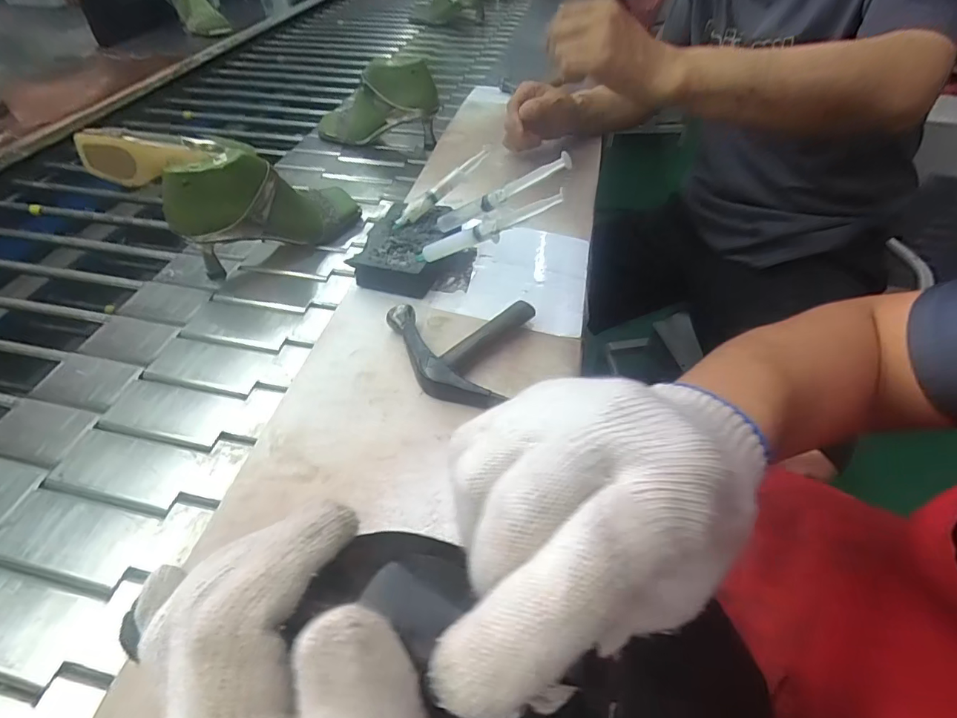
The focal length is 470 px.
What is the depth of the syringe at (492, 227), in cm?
44.3
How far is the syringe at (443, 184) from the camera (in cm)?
53.5
